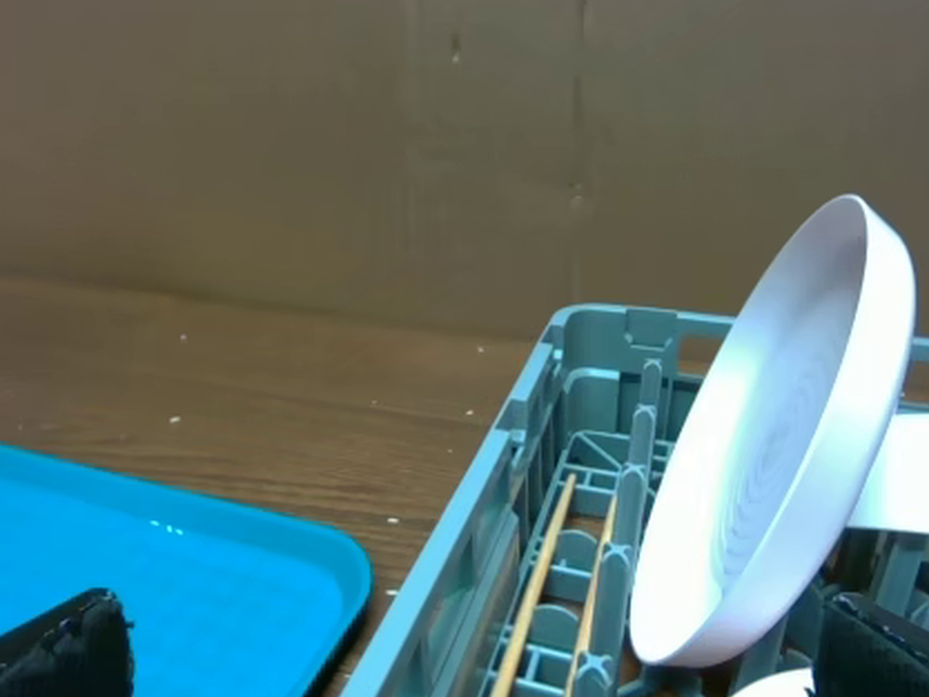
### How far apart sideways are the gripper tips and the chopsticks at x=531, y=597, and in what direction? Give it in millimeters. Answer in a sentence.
Lining my fingers up with the chopsticks at x=531, y=597 takes a sideways move of 26mm to the right.

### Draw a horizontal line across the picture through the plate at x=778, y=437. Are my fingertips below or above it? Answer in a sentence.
In the picture, the fingertips are below the plate at x=778, y=437.

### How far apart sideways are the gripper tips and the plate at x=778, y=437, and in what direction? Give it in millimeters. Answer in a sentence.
Lining my fingers up with the plate at x=778, y=437 takes a sideways move of 123mm to the right.

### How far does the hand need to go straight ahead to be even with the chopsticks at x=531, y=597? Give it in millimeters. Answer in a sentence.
Along the tool axis, the chopsticks at x=531, y=597 sits beyond the tool tip by 180mm.

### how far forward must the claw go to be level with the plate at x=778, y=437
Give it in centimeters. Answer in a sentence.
The plate at x=778, y=437 lies ahead of the gripper tips, along the gripper axis, by 18.1cm.

